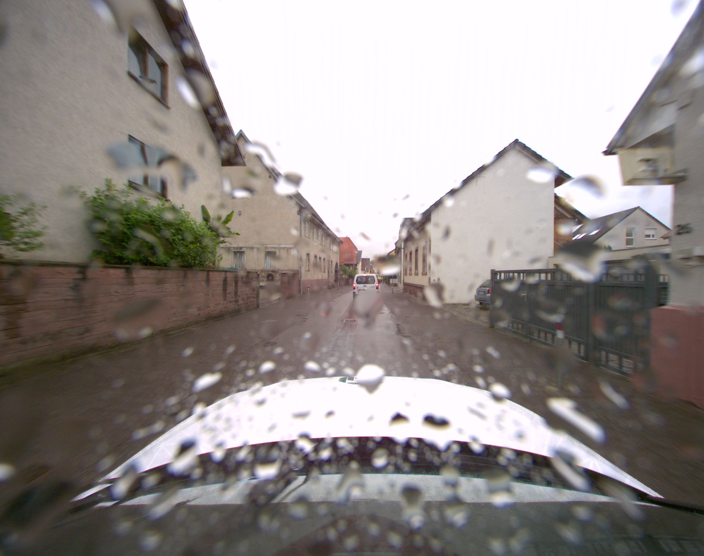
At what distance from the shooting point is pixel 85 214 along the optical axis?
5.62 m

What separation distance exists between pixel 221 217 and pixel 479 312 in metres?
11.0

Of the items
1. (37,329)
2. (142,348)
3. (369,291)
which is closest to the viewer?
(37,329)

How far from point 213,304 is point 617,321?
9.39 meters

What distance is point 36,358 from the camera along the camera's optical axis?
12.2 feet

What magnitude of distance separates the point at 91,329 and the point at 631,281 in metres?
8.52

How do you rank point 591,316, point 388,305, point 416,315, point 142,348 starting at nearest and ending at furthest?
point 591,316 < point 142,348 < point 416,315 < point 388,305

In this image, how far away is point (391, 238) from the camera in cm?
2625

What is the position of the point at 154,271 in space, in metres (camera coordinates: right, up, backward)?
(-4.52, 0.12, -5.88)

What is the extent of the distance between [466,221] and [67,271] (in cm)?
1521

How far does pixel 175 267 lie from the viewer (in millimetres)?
6574

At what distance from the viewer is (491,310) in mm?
7984

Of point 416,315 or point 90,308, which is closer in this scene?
point 90,308

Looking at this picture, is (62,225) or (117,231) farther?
(117,231)

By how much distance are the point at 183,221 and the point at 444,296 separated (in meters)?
12.8

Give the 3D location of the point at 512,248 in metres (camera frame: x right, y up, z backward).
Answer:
(8.76, 1.56, -14.83)

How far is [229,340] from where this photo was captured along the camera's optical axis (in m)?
5.96

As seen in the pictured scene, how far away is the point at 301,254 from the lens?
21.4 meters

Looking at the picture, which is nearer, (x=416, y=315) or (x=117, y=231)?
(x=117, y=231)

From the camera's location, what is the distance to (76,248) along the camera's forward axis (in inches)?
215

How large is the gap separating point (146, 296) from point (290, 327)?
3.47 metres

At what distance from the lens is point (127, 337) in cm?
515

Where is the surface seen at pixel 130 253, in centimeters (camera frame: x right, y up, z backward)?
(-509, 51, -591)
